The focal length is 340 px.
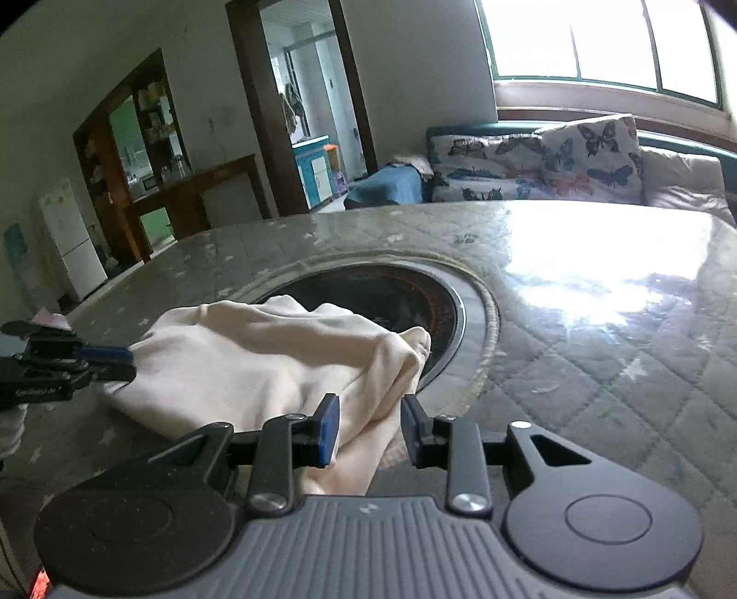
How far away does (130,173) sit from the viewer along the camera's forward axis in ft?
11.655

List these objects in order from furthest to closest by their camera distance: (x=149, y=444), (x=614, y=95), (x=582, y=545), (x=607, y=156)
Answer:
(x=614, y=95), (x=607, y=156), (x=149, y=444), (x=582, y=545)

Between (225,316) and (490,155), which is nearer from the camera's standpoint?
(225,316)

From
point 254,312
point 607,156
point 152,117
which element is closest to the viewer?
point 254,312

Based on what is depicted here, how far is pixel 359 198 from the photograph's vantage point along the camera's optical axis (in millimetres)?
1288

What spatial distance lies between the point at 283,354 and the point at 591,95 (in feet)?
8.754

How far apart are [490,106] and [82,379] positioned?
82.33 inches

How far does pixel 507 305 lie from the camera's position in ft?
0.910

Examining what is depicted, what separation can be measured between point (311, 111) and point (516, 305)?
451.1 cm

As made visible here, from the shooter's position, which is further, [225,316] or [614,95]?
[614,95]

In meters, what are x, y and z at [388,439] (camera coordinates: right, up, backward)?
(0.010, -0.066, -0.186)

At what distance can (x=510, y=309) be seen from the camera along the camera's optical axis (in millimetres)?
271

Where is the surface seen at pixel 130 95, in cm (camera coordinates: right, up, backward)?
(-267.1, 250.9, -242.8)

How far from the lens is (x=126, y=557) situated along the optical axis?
3.5 centimetres

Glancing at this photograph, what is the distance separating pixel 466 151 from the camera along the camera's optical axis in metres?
1.541

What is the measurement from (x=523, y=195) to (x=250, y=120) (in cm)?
194.8

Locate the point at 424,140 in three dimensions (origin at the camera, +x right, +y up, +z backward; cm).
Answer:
(32.1, 108.8, -183.0)

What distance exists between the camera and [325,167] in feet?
11.125

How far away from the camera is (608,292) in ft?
0.846

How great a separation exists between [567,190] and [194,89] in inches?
108.49

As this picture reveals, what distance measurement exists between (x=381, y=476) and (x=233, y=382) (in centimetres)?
12.4

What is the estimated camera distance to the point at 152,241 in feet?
12.226

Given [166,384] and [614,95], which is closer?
[166,384]
